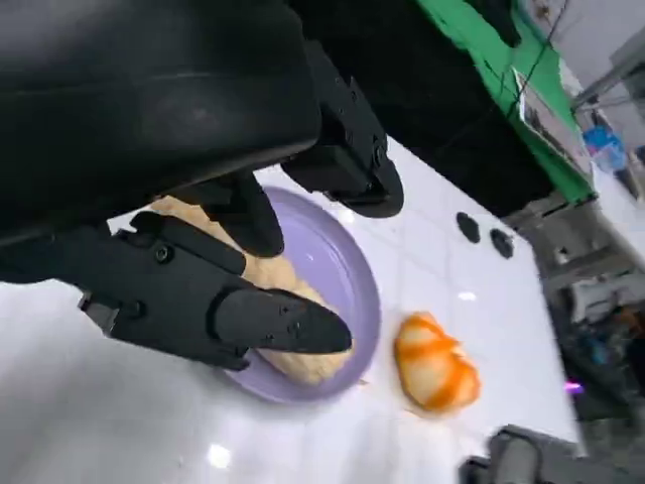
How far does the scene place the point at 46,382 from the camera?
0.758ft

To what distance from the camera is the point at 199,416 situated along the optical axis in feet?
0.889

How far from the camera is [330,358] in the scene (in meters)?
0.303

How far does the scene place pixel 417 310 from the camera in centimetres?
46.2

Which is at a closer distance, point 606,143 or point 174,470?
point 174,470

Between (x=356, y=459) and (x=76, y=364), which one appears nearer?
(x=76, y=364)

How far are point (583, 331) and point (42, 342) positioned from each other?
4.134ft

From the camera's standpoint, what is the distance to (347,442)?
0.327m

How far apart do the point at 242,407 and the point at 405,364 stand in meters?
0.173

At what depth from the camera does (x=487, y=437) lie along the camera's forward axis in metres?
0.429

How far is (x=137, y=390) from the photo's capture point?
257 millimetres

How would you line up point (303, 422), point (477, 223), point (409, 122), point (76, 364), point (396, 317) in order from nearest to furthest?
point (76, 364) → point (303, 422) → point (396, 317) → point (477, 223) → point (409, 122)

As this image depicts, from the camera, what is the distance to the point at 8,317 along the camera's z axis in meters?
0.235

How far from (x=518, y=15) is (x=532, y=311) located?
106.5 centimetres

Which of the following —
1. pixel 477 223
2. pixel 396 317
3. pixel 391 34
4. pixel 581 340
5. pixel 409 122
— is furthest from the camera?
pixel 581 340

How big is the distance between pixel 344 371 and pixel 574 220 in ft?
8.126

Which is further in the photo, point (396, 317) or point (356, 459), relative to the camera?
point (396, 317)

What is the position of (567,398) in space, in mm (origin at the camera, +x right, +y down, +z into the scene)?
(348, 226, 569)

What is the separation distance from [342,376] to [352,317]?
6.5 centimetres

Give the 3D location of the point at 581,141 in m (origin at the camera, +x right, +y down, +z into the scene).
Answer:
(0.683, -0.276, 1.060)

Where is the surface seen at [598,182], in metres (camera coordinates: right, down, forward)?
(0.708, -0.162, 1.029)

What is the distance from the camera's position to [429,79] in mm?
796

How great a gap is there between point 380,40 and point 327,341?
777 mm
